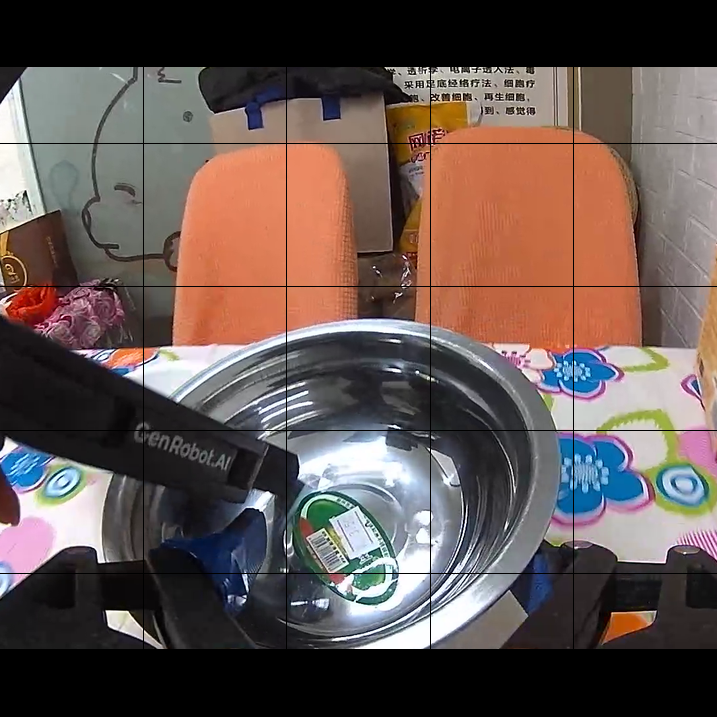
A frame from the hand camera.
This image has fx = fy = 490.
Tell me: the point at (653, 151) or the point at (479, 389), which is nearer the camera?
point at (479, 389)

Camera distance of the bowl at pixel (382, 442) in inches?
6.7

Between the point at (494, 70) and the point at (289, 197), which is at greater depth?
point at (494, 70)

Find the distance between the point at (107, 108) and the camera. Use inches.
50.8

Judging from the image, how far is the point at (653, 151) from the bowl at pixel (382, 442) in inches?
41.6

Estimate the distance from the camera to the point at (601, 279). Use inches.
28.8

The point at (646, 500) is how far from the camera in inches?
9.3

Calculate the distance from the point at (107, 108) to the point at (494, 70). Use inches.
45.9

